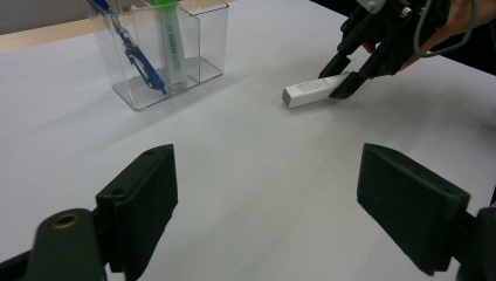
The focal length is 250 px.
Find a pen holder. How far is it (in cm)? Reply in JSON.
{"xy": [160, 41], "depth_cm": 23.8}
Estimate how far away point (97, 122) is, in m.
0.253
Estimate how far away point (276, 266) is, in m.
0.182
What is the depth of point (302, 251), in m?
0.191
